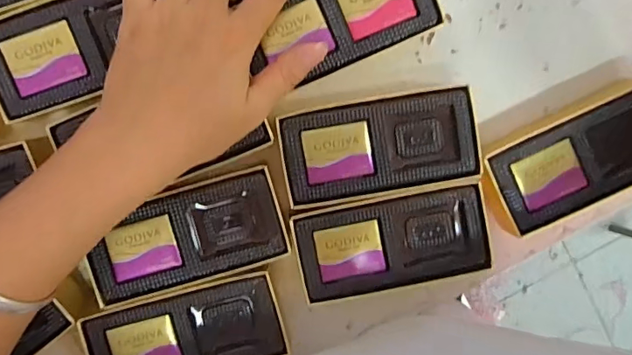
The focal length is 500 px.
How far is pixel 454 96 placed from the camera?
28.9 cm

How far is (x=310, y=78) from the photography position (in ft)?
0.902

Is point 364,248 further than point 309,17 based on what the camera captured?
Yes

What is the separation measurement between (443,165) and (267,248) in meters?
0.115

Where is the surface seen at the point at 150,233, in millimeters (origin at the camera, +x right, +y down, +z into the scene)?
(-96, 32, 288)

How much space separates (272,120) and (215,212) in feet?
0.206

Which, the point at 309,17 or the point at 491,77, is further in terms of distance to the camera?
the point at 491,77

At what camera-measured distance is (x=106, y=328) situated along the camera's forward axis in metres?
0.297

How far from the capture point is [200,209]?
11.24 inches

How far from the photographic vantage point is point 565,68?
12.61 inches

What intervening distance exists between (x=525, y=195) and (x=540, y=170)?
17mm

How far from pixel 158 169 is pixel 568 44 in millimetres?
265

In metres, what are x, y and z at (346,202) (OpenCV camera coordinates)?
(0.018, 0.014, 0.295)

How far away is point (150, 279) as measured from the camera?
0.964 feet

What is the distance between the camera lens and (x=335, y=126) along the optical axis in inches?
11.28

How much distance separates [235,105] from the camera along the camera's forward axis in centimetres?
25.7

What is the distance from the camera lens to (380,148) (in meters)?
0.292

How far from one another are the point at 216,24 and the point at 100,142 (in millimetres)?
82

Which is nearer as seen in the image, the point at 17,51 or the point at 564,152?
the point at 17,51

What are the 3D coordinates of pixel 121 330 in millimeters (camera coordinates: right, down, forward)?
(-115, 90, 298)

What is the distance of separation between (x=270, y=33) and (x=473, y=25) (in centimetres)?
13.1
